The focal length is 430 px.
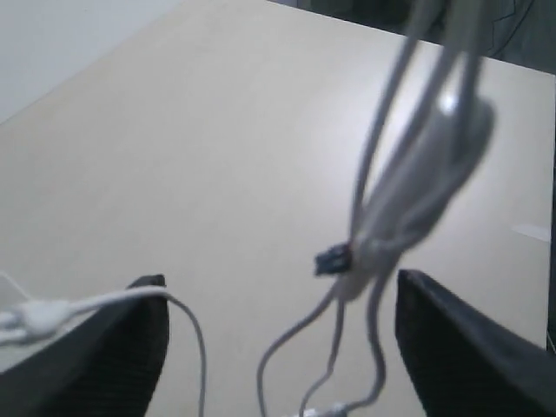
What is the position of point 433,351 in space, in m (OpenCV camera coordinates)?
(0.035, 0.036, 0.096)

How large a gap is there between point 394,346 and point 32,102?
0.582 meters

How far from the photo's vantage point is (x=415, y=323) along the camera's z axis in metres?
0.105

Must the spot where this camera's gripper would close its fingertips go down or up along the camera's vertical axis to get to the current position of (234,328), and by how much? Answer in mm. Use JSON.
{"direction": "down", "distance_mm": 101}

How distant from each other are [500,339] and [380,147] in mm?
529

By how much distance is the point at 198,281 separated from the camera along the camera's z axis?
1.445 ft

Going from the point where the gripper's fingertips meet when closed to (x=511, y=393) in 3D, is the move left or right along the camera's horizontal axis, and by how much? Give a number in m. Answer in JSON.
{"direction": "right", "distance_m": 0.034}

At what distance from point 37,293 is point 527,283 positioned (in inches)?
19.74

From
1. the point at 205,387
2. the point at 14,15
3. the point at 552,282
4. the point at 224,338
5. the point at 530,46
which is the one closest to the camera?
the point at 205,387

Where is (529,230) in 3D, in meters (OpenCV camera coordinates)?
(0.296, 0.049, 0.506)

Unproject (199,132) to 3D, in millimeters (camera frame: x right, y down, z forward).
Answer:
(-109, -79, 601)

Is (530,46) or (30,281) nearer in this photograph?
(30,281)

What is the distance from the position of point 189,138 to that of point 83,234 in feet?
0.625

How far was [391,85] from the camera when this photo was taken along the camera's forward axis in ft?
2.254

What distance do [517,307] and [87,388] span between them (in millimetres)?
466

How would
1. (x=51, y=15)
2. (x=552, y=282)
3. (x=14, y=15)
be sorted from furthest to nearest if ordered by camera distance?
(x=51, y=15) → (x=14, y=15) → (x=552, y=282)

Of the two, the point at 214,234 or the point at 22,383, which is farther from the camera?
the point at 214,234

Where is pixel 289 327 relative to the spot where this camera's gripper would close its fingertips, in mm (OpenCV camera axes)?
(11, 101, 292)

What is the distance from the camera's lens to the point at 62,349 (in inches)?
3.16

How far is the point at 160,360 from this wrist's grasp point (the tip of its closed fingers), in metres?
0.035

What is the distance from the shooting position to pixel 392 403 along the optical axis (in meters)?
0.370

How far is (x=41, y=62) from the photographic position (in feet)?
2.012

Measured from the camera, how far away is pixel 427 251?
48.0cm

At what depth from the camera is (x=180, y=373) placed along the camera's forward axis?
37.7 centimetres

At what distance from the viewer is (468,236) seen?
1.628 ft

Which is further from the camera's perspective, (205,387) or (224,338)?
(224,338)

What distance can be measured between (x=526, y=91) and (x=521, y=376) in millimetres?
759
